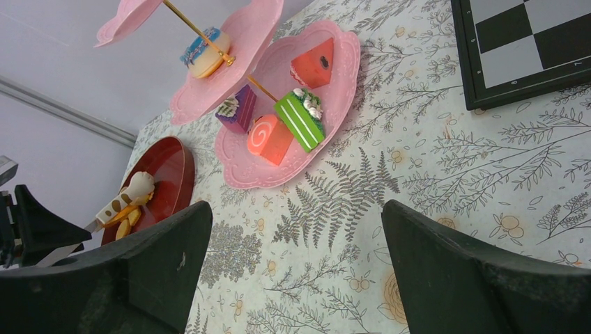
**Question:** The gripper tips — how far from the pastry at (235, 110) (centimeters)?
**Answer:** 33.4 centimeters in a straight line.

